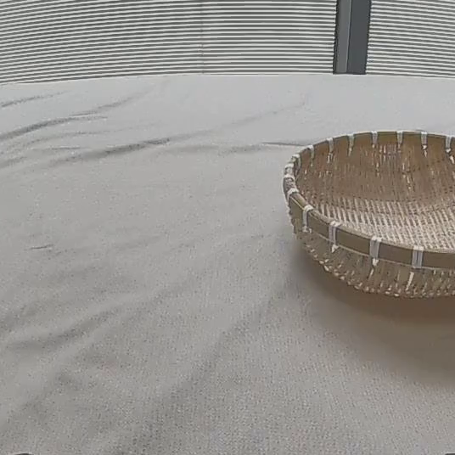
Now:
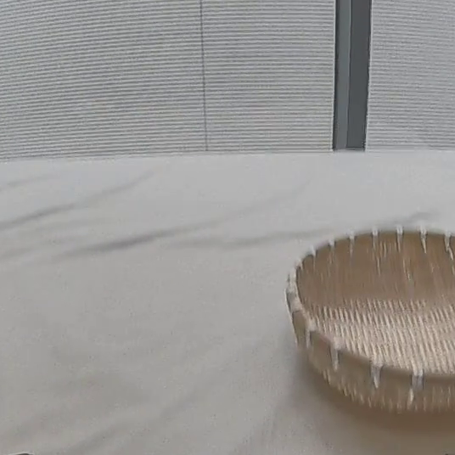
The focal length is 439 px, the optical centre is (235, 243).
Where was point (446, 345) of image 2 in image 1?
[445, 246]
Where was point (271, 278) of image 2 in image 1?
[268, 177]
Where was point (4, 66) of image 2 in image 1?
out of view
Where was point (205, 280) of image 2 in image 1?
[200, 184]
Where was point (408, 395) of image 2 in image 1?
[408, 276]
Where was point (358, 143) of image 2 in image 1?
[359, 70]
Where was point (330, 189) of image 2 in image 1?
[330, 104]
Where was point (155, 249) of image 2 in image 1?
[150, 159]
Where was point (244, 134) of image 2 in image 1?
[241, 65]
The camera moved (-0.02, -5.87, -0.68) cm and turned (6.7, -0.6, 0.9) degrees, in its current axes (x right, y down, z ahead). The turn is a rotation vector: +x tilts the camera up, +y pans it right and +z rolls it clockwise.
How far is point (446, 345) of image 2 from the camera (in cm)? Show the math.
Match in image 1: (445, 246)
Lens distortion: too large to triangulate
Estimated depth ≈ 43.2 cm
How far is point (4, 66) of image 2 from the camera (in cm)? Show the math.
Match in image 1: out of view, so can't triangulate
Estimated depth ≈ 139.4 cm
